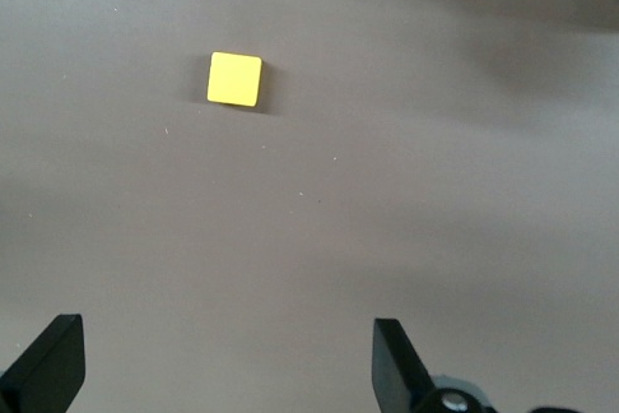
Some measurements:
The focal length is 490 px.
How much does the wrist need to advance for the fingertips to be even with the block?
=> 34.7 centimetres
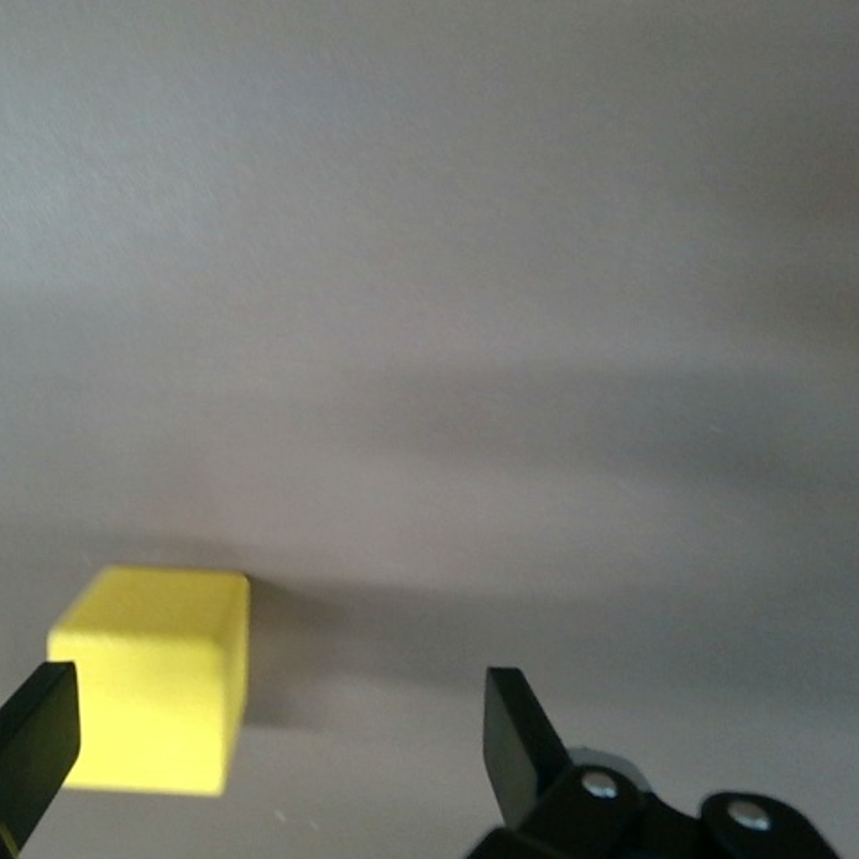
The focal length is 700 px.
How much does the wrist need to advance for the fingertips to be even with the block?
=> 3.0 centimetres
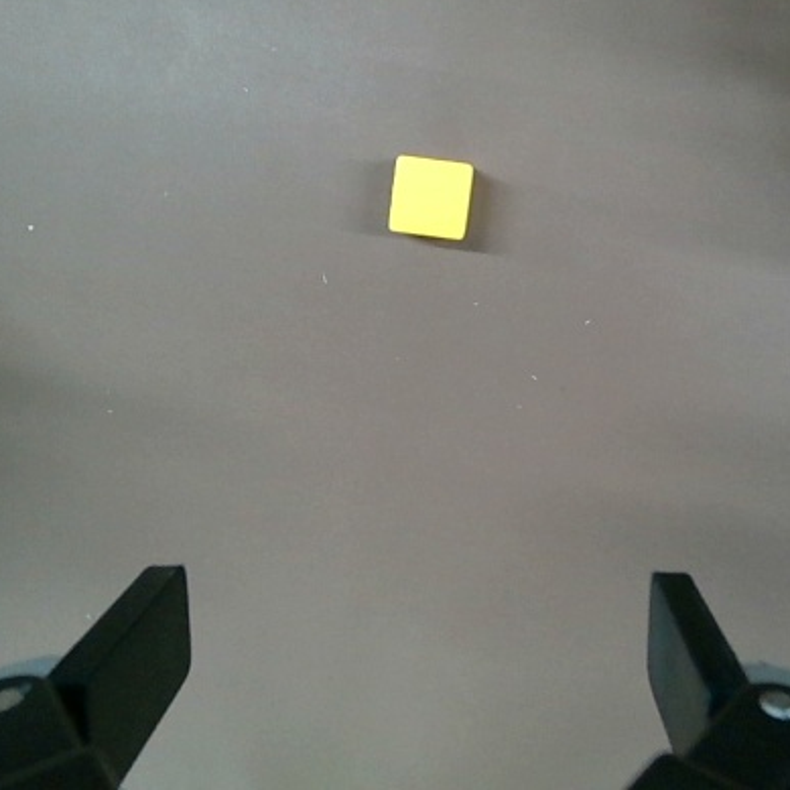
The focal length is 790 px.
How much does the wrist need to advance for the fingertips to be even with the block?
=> 35.9 centimetres
